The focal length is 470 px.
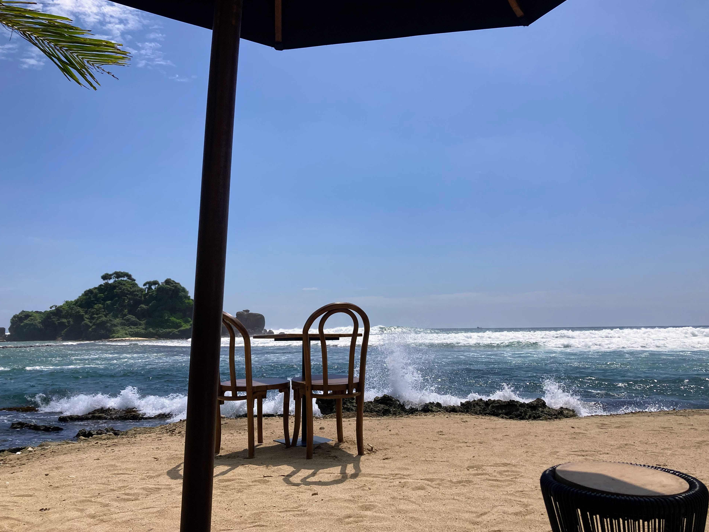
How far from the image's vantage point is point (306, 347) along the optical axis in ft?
12.2

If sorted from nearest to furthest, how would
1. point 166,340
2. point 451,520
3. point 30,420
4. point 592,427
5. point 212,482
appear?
point 212,482 → point 451,520 → point 592,427 → point 30,420 → point 166,340

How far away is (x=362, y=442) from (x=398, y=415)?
2366mm

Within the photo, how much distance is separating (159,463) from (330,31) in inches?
141

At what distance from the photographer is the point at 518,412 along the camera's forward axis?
6.52 meters

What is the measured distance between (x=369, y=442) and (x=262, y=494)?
1859 mm

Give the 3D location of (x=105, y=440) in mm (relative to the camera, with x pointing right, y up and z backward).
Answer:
(-2811, -1971, -5321)

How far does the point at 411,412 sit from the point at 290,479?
11.9ft

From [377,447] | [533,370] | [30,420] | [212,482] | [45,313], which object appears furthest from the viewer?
[45,313]

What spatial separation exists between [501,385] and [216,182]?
36.0 ft

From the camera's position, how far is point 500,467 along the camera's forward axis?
3674mm

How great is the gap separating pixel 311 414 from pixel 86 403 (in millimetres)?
6733

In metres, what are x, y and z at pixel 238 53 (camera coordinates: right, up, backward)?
(-0.40, 0.73, -1.63)

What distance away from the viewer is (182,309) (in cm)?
6287

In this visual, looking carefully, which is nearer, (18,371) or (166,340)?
(18,371)

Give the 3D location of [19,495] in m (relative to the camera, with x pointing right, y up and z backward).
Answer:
(-2.24, -1.53, -3.14)

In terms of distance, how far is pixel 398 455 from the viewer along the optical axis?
13.7ft

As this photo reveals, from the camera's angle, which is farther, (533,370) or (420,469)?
(533,370)

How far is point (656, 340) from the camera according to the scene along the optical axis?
2927cm

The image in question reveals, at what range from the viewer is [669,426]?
5.46 meters

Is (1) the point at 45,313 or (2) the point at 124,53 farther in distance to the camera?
(1) the point at 45,313

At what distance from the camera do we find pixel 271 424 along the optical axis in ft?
19.6

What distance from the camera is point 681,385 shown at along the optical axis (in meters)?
11.3
